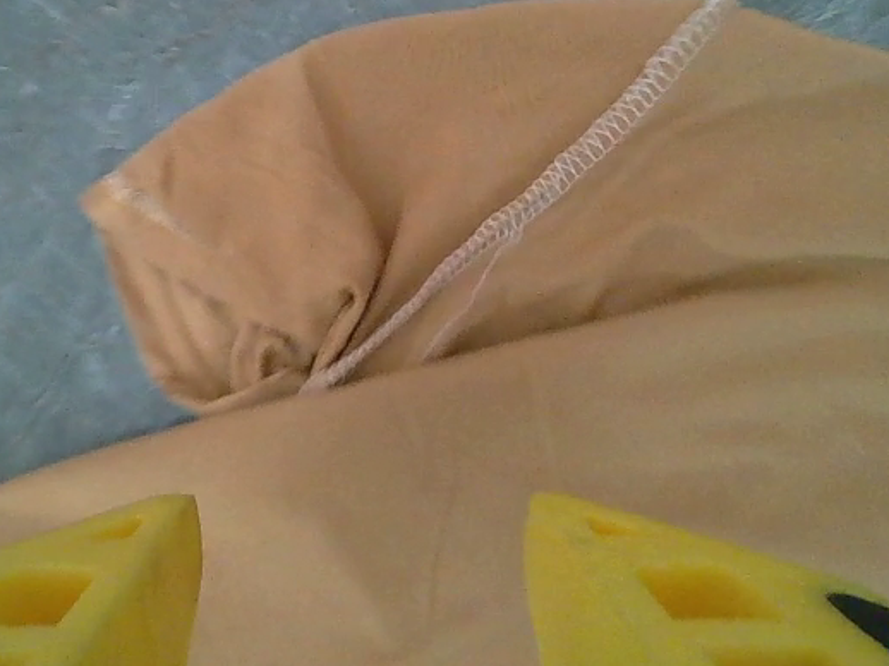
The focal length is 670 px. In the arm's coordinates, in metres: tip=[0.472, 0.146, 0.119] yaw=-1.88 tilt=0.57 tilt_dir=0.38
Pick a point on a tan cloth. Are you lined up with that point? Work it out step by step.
Tan cloth: pixel (678, 356)
Where the gripper would land: (479, 407)
Offset right in the image: about 0.046 m
Offset up in the image: about 0.015 m
Image right, in the arm's axes = (cos(yaw), sin(yaw)) = (cos(-1.88), sin(-1.88)) = (-0.304, -0.953)
Image up, in the arm's axes = (-sin(yaw), cos(yaw)) = (0.953, -0.304)
Move = offset right * image right + offset up * image up = 0.046 * (-0.304, -0.953) + 0.015 * (0.953, -0.304) = (0.000, -0.048) m
Target = tip + move = (0.472, 0.146) + (0.000, -0.048) = (0.472, 0.098) m
Length of the move = sqrt(0.000^2 + (-0.048)^2) = 0.048 m
Lined up (within 0.02 m)? 0.048 >= 0.02, so no
